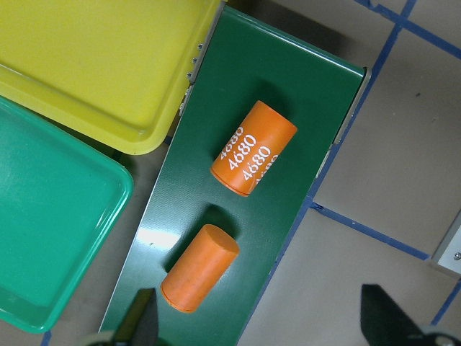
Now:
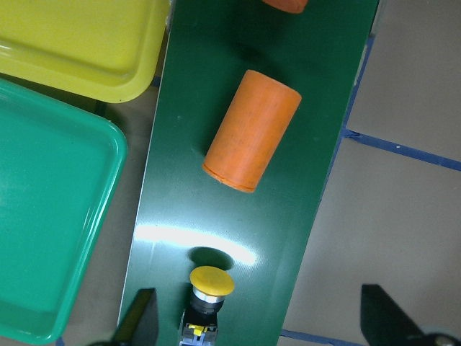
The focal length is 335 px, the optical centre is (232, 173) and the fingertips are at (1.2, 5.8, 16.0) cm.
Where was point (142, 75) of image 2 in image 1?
[156, 136]
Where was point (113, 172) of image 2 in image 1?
[119, 206]
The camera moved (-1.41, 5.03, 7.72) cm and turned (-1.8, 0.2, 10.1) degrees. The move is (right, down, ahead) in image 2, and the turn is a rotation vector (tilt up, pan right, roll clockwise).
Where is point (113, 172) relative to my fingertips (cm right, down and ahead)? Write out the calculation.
Match in image 1: (119, 206)
Lens distortion: small
With the camera's turn undone = (119, 206) rotated by (1.8, -0.2, -10.1) degrees = (125, 215)
Parallax in y = 215 - 172 = 43 px
Pixels from centre = 215 - 173 = 42 px
Depth = (focal length * move down - pixels from centre * move ahead) / parallax = (335 * 5.03 - 42 * 7.72) / 43 = (1685.05 - 324.24) / 43 = 1360.81 / 43 = 31.6 cm
Right of the camera = (x - centre x) * depth / focal length = (113 - 232) * 31.6 / 335 = -11.2 cm
Down from the camera = (y - centre y) * depth / focal length = (172 - 173) * 31.6 / 335 = -0.1 cm
From the fingertips = (right, down, depth) - fingertips = (-11.2, -0.1, 31.6) - (1.2, 5.8, 16.0) = (-12.4, -5.9, 15.6) cm
Between the fingers? no
